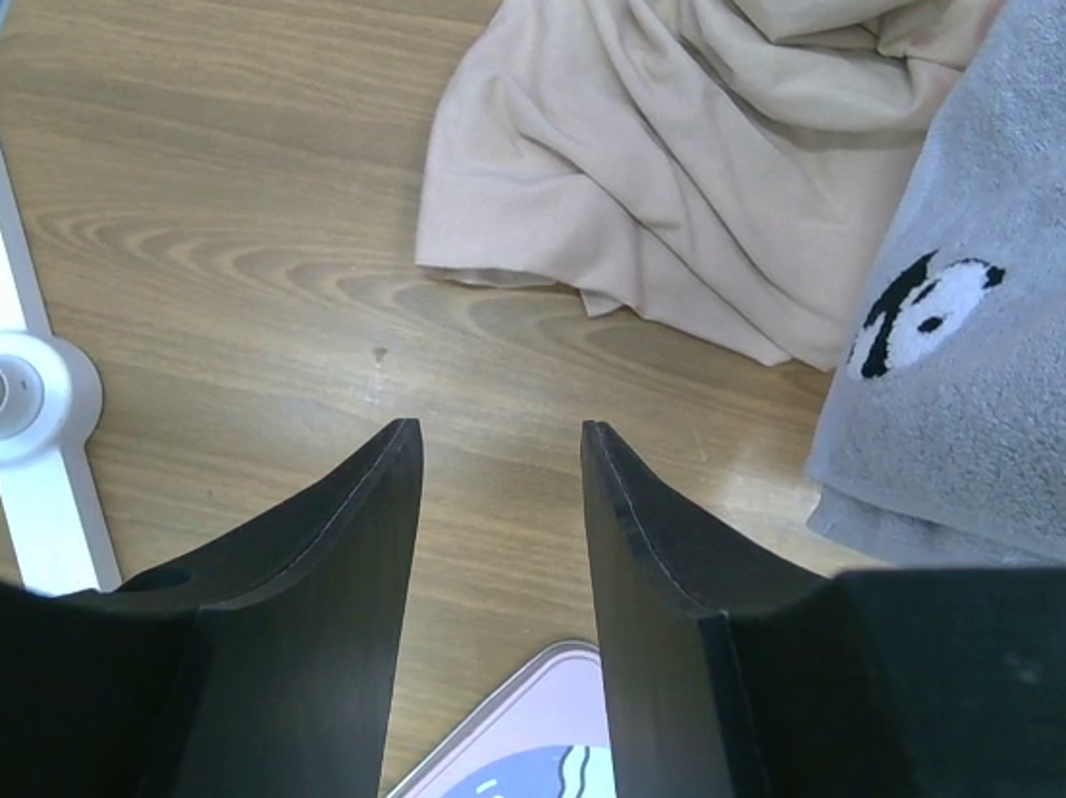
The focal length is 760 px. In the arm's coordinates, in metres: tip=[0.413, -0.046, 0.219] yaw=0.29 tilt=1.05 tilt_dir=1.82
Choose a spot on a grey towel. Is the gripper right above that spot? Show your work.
Grey towel: pixel (982, 426)
Going straight down, the gripper lands at: (489, 462)
Offset right in the picture ~ 0.104 m
Offset up in the picture ~ 0.003 m
Picture right, in the arm's axes = (cos(yaw), sin(yaw)) = (cos(0.29), sin(0.29)) = (0.958, 0.286)
Picture up, in the arm's axes = (-sin(yaw), cos(yaw)) = (-0.286, 0.958)
Move = offset right * picture right + offset up * picture up = 0.104 * (0.958, 0.286) + 0.003 * (-0.286, 0.958) = (0.099, 0.033) m
New position = tip + move = (0.413, -0.046) + (0.099, 0.033) = (0.512, -0.013) m
Distance to move = sqrt(0.099**2 + 0.033**2) = 0.104 m
Lined up (within 0.02 m)? 0.104 >= 0.02, so no
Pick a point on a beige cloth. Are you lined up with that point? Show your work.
Beige cloth: pixel (687, 114)
Going straight down, the gripper lands at: (489, 462)
Offset right in the picture ~ 0.088 m
Offset up in the picture ~ 0.154 m
Picture right, in the arm's axes = (cos(yaw), sin(yaw)) = (cos(0.29), sin(0.29)) = (0.958, 0.286)
Picture up, in the arm's axes = (-sin(yaw), cos(yaw)) = (-0.286, 0.958)
Move = offset right * picture right + offset up * picture up = 0.088 * (0.958, 0.286) + 0.154 * (-0.286, 0.958) = (0.040, 0.173) m
New position = tip + move = (0.413, -0.046) + (0.040, 0.173) = (0.453, 0.127) m
Distance to move = sqrt(0.040**2 + 0.173**2) = 0.178 m
Lined up (within 0.02 m)? 0.178 >= 0.02, so no
